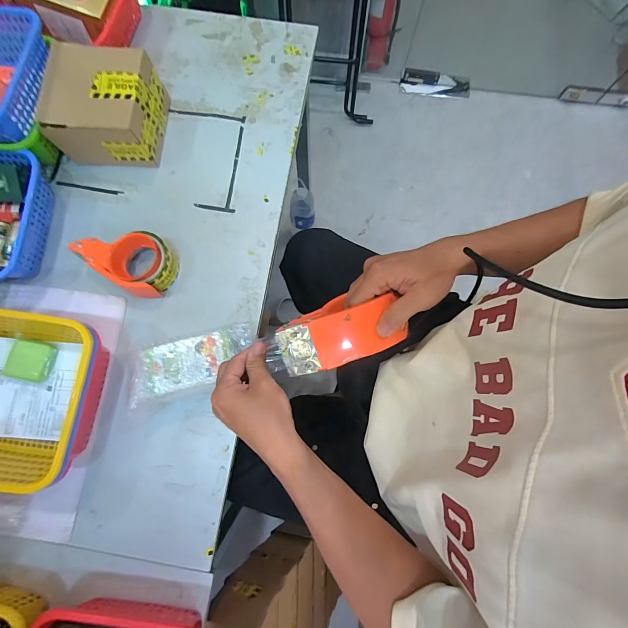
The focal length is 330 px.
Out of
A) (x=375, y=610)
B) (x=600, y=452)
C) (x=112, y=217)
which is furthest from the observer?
(x=112, y=217)

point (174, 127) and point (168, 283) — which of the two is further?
point (174, 127)

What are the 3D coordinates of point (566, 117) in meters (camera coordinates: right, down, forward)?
(1.128, -0.879, 1.478)

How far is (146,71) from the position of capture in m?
0.555

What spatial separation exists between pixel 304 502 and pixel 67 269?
542mm

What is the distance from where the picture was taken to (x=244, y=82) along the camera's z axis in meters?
0.643

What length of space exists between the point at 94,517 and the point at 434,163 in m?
1.602

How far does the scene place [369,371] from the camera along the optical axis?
0.442 m

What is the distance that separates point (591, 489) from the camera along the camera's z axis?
168mm

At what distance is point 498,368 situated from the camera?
265mm

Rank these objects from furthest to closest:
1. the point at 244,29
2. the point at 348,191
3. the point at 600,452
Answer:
the point at 348,191 > the point at 244,29 > the point at 600,452

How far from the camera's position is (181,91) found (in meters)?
0.639

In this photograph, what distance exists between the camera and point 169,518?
0.496 m

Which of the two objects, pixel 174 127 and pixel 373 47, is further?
pixel 373 47

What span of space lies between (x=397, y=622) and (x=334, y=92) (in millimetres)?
1770

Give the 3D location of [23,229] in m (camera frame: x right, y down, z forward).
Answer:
(-0.469, -0.136, 0.534)

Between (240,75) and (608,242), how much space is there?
2.238 ft

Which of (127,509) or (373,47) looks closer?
(127,509)

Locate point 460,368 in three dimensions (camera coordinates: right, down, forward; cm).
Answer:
(13.8, 5.2, 31.3)

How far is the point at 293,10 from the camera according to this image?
3.725 ft

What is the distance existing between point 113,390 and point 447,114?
1.689 metres

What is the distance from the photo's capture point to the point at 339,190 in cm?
140.0

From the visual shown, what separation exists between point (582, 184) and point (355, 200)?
96.9 centimetres
